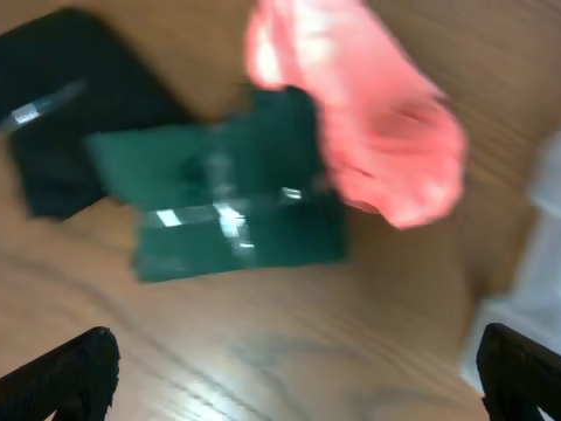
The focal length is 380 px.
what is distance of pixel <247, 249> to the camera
11.5 in.
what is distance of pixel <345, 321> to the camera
12.6 in.
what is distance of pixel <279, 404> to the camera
12.1 in.
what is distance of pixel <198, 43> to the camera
14.7 in.
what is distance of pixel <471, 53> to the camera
14.5 in.
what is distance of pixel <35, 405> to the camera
2.7 in.
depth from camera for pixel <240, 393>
12.2 in.
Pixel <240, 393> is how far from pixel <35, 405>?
10.6 in.
